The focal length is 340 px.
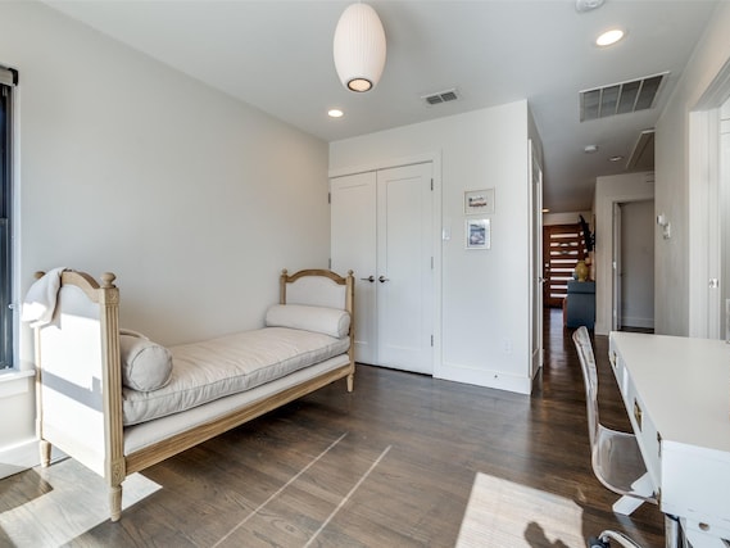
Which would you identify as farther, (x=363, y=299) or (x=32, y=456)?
(x=363, y=299)

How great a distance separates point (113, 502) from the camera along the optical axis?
143 centimetres

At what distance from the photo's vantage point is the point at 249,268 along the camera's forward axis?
3.02 meters

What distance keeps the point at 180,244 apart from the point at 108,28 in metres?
1.33

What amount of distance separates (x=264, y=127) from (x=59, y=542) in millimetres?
2998

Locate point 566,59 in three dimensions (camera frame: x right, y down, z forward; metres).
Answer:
(1.38, -1.47, 2.32)

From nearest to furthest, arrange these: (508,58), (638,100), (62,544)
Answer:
(62,544) → (508,58) → (638,100)

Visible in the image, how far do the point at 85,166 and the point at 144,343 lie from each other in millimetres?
1233

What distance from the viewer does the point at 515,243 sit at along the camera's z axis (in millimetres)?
2931

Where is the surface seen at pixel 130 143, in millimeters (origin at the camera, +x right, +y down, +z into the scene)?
(-1513, -845, 2227)

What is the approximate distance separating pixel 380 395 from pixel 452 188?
6.55 feet

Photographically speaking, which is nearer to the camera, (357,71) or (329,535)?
(329,535)

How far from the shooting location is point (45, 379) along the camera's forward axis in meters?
1.76

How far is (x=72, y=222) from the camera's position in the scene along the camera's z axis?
1975 millimetres

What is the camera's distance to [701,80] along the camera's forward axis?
6.87 feet

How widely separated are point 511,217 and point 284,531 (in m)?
2.70

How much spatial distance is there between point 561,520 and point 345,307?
6.41ft

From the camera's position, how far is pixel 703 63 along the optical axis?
205cm

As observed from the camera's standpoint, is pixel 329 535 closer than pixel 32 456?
Yes

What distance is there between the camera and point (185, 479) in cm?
174

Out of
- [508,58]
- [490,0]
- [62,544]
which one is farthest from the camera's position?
[508,58]

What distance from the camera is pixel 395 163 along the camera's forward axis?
3517 mm

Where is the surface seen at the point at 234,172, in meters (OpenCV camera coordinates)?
(-1.09, -0.85, 2.87)
